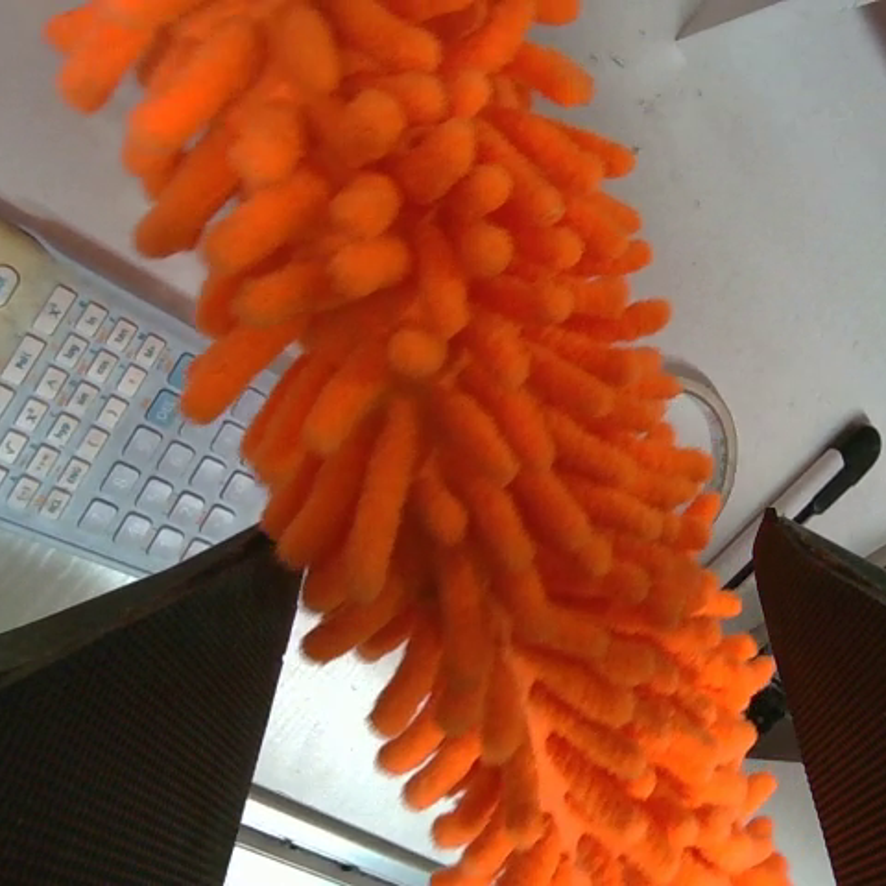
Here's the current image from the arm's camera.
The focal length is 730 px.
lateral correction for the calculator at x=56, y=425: Left 13.7 centimetres
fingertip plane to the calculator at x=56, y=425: 5.6 centimetres
